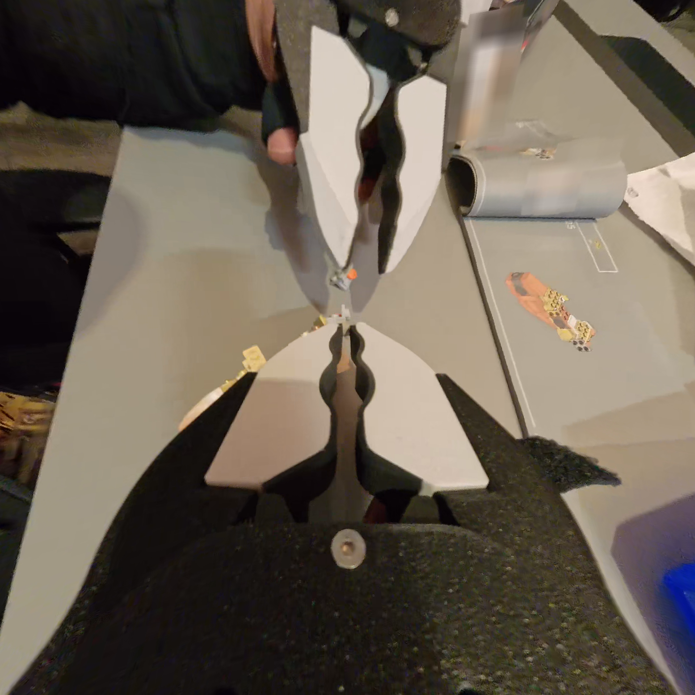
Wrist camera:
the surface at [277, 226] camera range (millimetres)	227
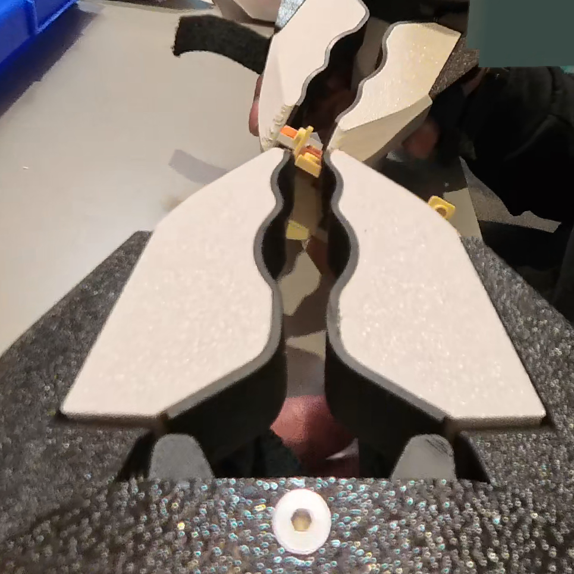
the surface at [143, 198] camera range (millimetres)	249
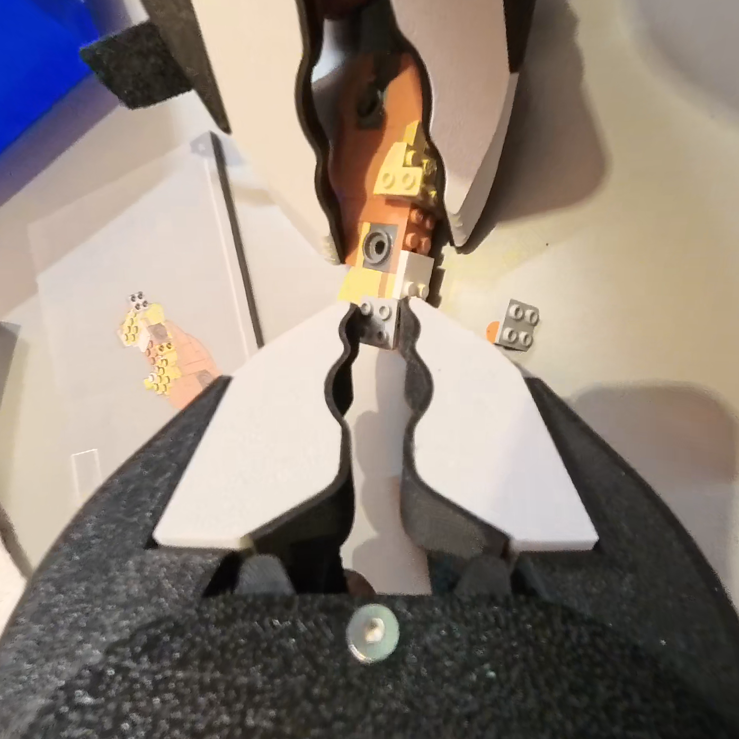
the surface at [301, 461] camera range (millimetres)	76
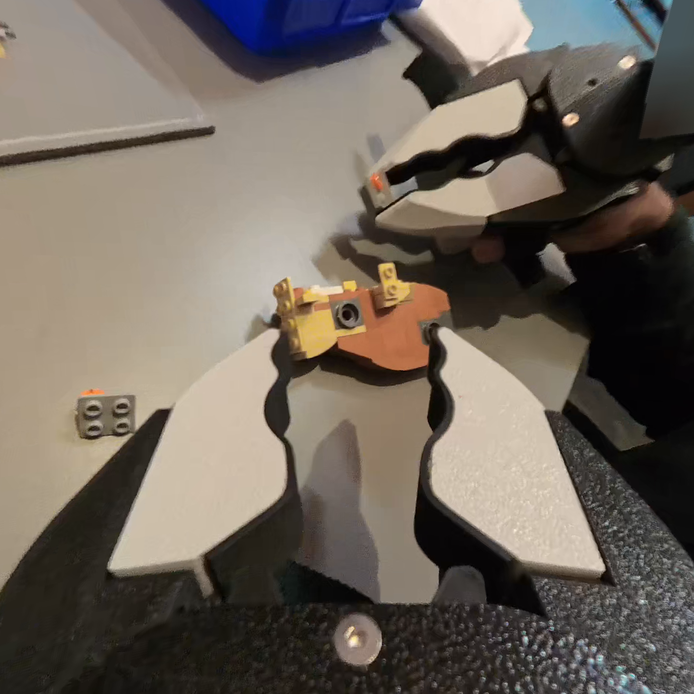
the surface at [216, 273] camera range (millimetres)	188
